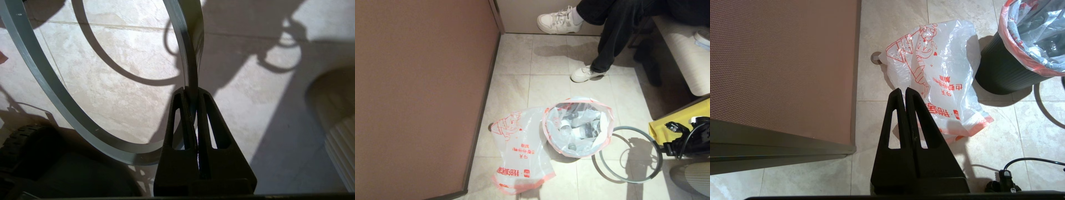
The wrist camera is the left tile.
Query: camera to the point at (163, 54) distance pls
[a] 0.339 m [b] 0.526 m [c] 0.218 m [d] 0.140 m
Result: [a] 0.339 m
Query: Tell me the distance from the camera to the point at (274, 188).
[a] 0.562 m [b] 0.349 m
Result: [a] 0.562 m
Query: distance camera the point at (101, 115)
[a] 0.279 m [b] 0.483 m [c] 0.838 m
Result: [b] 0.483 m
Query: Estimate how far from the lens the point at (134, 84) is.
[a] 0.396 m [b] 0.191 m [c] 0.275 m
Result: [a] 0.396 m
